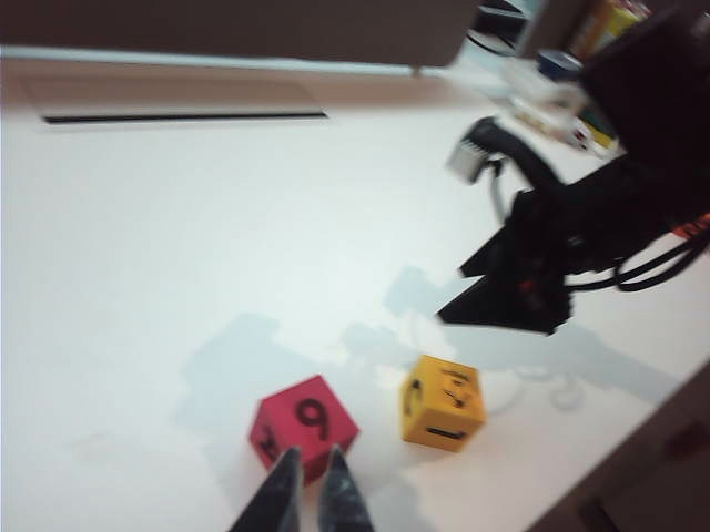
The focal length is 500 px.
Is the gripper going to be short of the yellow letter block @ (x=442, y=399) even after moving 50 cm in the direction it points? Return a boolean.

false

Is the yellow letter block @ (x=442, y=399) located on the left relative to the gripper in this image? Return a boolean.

false

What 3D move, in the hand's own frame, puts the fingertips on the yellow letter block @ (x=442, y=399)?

right: 6.6 cm; down: 19.5 cm; forward: 22.3 cm

